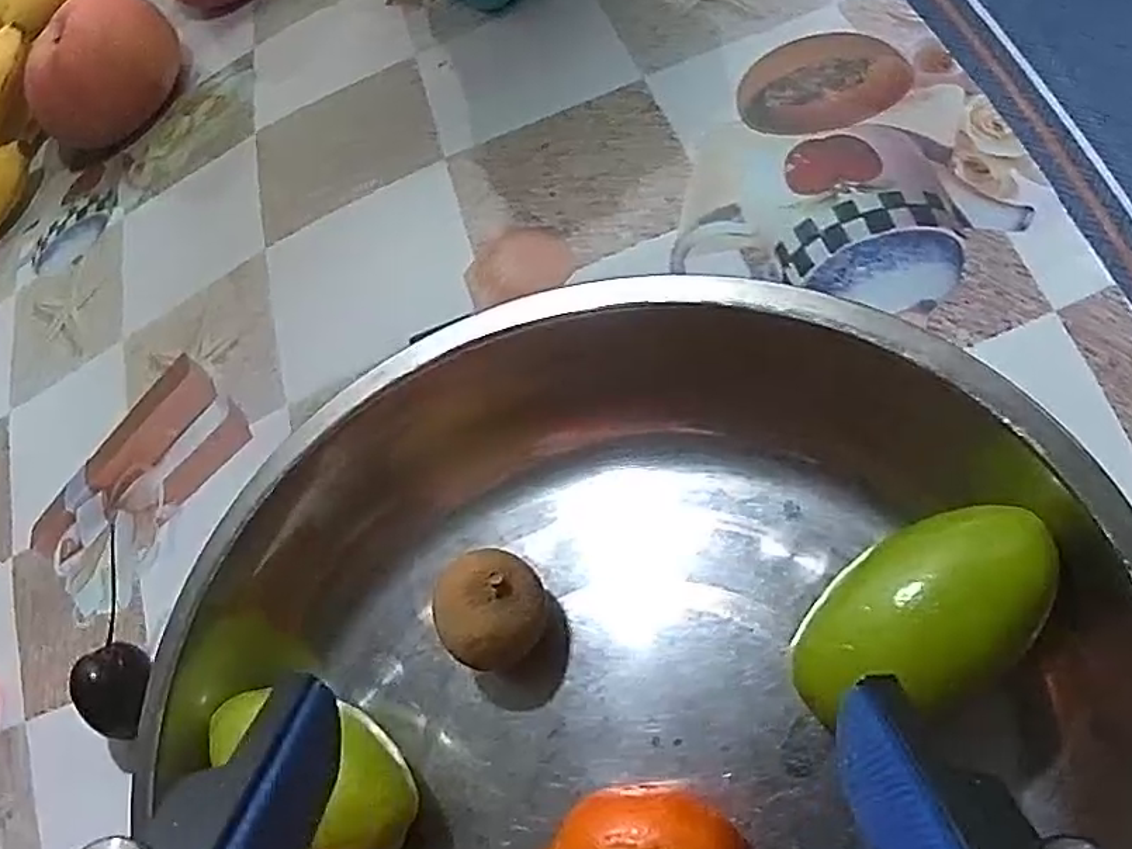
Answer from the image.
> With an aperture of 10 mm, is the gripper too narrow for the brown kiwi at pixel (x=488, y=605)?
Yes
> Does the round green fruit at pixel (x=941, y=605) have to move left or right to be centred horizontally in the picture?
Left
> In image coordinates, is the brown kiwi located right or left of the round green fruit at pixel (x=941, y=605)?
Left
